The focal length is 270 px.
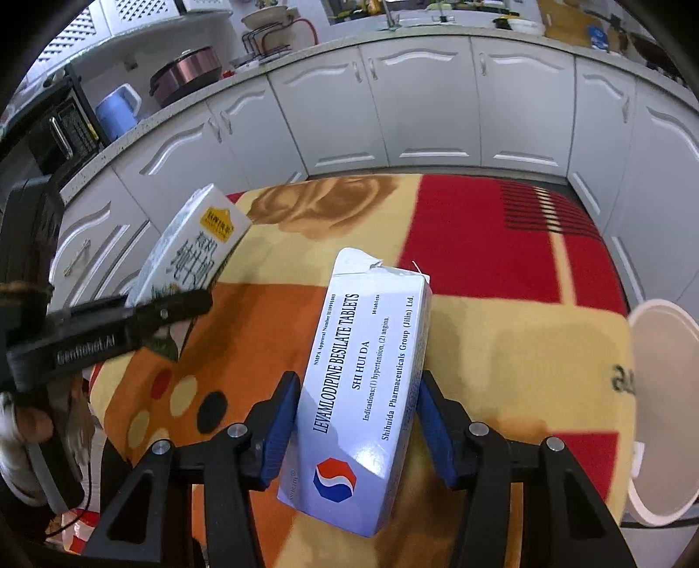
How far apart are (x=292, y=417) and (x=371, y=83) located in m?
1.256

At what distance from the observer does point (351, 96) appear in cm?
91.9

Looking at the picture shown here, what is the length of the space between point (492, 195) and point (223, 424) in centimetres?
29.8

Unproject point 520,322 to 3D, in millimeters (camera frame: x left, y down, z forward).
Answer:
(-104, 7, 142)

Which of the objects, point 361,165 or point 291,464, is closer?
point 291,464

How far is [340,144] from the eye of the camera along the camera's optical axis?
1161 millimetres

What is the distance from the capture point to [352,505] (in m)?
0.084

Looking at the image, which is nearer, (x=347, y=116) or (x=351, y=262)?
(x=351, y=262)

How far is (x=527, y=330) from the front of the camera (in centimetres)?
13.8

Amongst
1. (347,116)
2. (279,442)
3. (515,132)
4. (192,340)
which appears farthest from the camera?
(347,116)

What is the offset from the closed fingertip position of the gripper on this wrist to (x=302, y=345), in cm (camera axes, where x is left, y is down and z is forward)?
(3.4, -1.3, 4.8)

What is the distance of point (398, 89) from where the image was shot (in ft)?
2.759

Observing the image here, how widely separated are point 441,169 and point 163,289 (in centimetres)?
133.2

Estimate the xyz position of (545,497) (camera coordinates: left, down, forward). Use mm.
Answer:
(-53, 51, 45)

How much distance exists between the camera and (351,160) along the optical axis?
1217 millimetres

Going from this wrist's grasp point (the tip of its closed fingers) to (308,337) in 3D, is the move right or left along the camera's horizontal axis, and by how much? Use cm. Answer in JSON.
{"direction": "left", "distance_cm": 3.0}

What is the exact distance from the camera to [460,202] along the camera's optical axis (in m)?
0.221

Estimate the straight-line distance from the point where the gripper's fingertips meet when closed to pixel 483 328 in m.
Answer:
0.085

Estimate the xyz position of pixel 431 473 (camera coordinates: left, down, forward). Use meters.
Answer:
(-0.040, 0.082, 0.113)

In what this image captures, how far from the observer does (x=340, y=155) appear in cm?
122.0

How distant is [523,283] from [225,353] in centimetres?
22.5

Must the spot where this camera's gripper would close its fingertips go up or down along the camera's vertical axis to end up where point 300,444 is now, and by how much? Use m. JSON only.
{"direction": "down", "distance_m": 0.018}

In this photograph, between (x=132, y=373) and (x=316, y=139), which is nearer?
(x=132, y=373)

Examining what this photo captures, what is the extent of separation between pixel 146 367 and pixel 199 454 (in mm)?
218

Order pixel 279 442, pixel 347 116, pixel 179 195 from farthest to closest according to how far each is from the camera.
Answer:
pixel 347 116 → pixel 179 195 → pixel 279 442

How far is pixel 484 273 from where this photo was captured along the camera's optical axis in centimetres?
17.0

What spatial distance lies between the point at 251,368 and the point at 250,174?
1022mm
